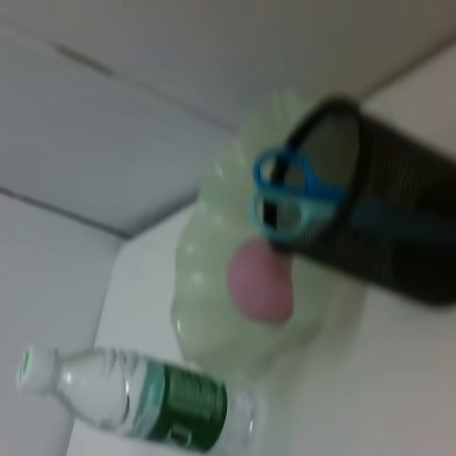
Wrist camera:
Question: How much jaw opening does the bottle require (inches)?
Answer: About 2.3 in

Question: The pen holder at 421,226 — depth (inches)?
Answer: About 13.5 in

Question: How long is the bottle physically (inches)?
Answer: About 7.0 in

